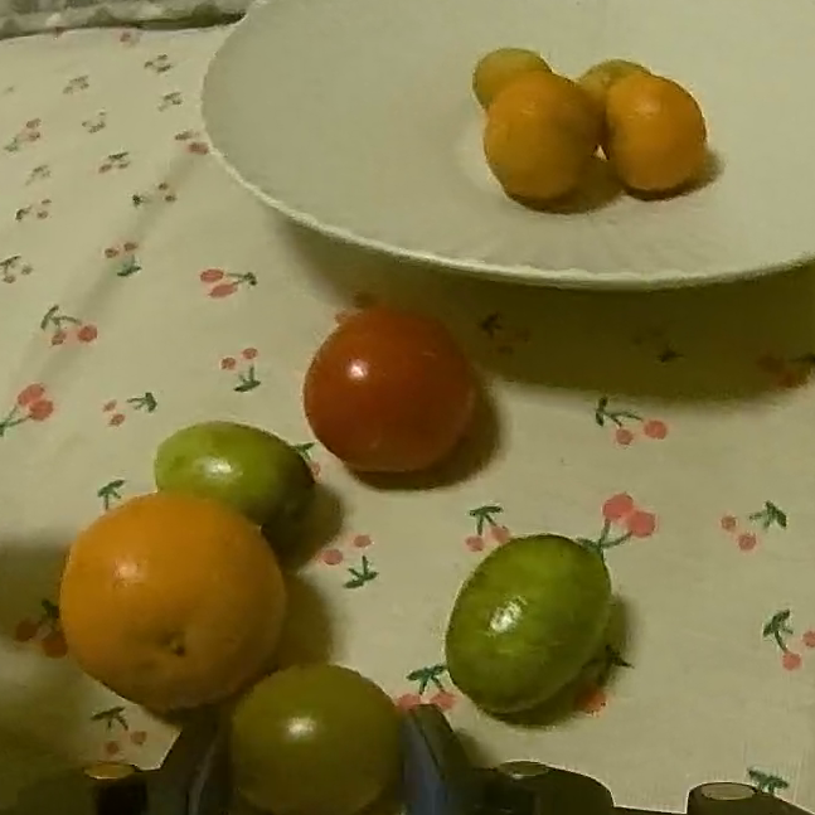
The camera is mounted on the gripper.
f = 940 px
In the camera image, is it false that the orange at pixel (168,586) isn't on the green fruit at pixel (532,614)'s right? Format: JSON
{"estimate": "no"}
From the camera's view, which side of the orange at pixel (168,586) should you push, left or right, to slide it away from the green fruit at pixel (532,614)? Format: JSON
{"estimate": "right"}
